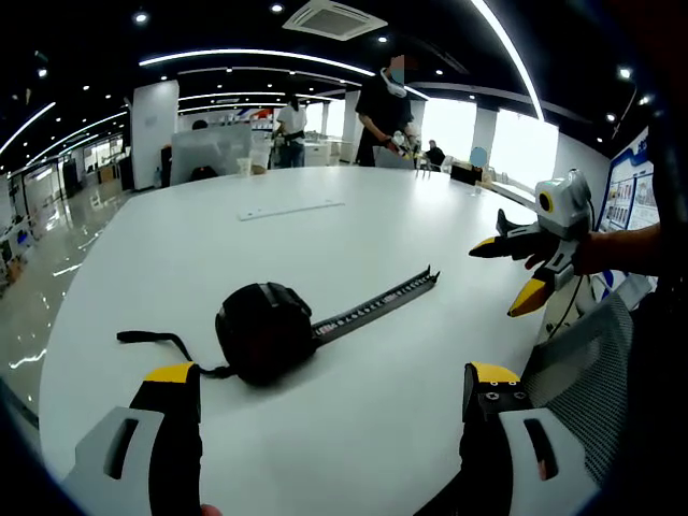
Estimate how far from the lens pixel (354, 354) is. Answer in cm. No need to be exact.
24
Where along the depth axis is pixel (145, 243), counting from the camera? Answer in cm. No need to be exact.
38
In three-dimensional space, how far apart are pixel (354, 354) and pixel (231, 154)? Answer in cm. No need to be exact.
114
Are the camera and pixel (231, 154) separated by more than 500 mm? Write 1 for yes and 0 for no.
1
